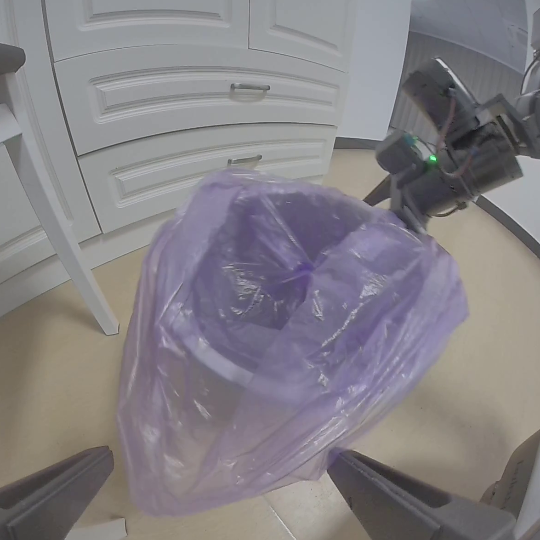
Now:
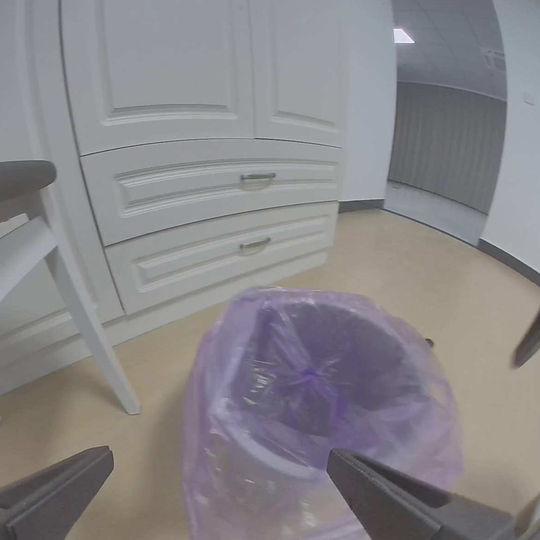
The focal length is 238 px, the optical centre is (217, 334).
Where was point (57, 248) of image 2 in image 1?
[21, 139]
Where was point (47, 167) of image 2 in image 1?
[14, 50]
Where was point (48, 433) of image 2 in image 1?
[24, 362]
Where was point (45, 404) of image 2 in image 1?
[20, 333]
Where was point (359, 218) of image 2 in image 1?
[356, 157]
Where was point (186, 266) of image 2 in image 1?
[168, 179]
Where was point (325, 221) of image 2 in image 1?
[322, 146]
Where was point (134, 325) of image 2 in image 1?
[113, 245]
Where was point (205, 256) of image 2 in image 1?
[189, 169]
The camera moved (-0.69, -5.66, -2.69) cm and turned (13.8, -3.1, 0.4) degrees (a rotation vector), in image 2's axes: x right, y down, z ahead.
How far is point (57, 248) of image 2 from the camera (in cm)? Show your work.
In image 1: (21, 139)
Lens distortion: too large to triangulate
Estimated depth: about 23.2 cm
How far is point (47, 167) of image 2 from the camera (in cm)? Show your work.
In image 1: (14, 50)
Lens distortion: too large to triangulate
Estimated depth: about 16.9 cm
